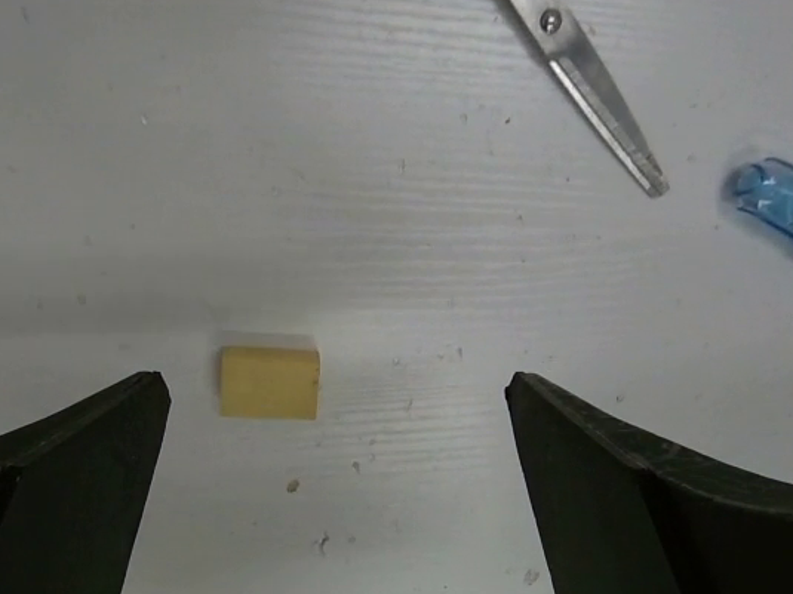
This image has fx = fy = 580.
Question: Tell me if the yellow eraser at (269, 382) is wider than 10 mm. Answer yes or no.
Answer: Yes

Question: Let me check the distance from the scissors at (574, 64) to the yellow eraser at (269, 382). A rough figure will do. Tell me briefly.
Answer: Somewhere around 145 mm.

Question: please estimate depth for the yellow eraser at (269, 382)
A rough figure will do. Tell me briefly.
Answer: Roughly 195 mm.

